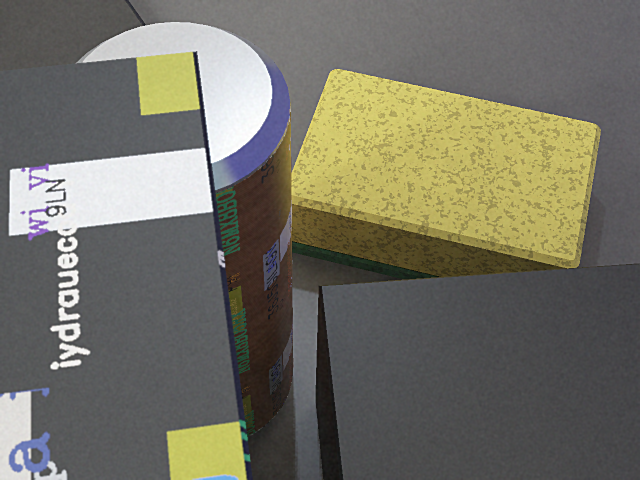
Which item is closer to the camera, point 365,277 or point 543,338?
point 543,338

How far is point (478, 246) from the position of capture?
331mm

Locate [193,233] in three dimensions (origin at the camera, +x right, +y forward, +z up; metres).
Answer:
(-0.018, 0.149, 0.001)

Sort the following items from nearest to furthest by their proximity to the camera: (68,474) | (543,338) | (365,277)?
(68,474), (543,338), (365,277)

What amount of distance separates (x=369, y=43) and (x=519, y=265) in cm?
13.7

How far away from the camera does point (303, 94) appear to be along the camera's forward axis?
409mm

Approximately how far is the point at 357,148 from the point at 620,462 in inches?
5.81

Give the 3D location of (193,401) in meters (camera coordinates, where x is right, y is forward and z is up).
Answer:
(-0.016, 0.134, -0.021)

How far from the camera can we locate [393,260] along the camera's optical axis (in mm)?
350

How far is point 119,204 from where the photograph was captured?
0.498ft

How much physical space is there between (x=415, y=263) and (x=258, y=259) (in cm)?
11.2

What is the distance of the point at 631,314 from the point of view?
27.1 centimetres

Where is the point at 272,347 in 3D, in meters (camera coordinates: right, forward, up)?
(-0.013, 0.287, -0.030)

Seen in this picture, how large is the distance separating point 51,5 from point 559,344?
26.6 cm

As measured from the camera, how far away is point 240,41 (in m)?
0.24

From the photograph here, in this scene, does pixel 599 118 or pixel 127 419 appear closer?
pixel 127 419

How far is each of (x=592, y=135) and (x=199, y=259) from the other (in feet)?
0.79

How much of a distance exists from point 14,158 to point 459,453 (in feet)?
0.45

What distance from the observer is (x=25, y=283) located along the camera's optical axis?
0.14 m

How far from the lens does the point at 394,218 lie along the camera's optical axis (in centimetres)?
33.5

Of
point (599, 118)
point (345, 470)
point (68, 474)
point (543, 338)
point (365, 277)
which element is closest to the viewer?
point (68, 474)

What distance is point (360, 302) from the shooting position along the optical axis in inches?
10.68

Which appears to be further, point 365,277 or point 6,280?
point 365,277
